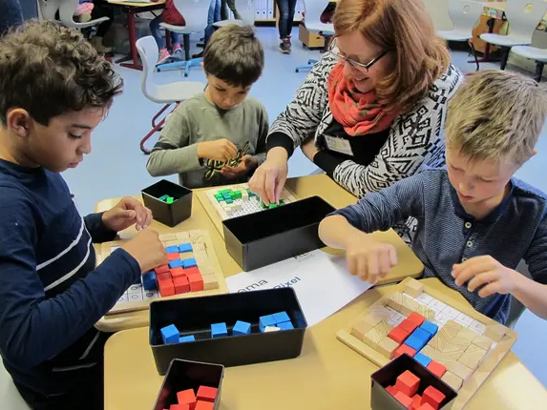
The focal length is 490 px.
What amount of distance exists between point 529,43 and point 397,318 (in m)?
4.88

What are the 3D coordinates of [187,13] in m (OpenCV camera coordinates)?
(-0.81, -1.81, 4.58)

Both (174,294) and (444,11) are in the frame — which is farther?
(444,11)

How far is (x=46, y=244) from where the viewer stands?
93 centimetres

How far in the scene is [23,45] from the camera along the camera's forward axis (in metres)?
0.87

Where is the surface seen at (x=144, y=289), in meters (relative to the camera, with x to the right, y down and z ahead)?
(-0.27, 0.18, 1.01)

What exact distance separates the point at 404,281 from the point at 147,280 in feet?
1.79

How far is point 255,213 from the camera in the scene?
117 cm

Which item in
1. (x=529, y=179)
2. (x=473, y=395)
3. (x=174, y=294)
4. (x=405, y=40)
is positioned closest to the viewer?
(x=473, y=395)

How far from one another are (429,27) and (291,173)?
1.84 meters

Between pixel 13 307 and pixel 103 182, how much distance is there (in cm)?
229

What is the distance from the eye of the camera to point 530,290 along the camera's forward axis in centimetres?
94

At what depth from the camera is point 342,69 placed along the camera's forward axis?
1.55 meters

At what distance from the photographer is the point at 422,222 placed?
1242mm

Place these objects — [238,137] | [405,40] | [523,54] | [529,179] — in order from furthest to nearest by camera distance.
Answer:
[523,54] → [529,179] → [238,137] → [405,40]

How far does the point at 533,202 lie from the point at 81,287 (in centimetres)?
95

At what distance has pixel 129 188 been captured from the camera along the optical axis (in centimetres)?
290

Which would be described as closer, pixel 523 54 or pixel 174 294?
pixel 174 294

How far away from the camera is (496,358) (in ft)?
2.88

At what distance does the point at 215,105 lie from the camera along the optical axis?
168 cm

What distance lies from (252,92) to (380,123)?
3.17 meters

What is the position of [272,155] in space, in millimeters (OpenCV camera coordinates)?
(-3, -151, 1499)

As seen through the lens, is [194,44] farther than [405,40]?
Yes
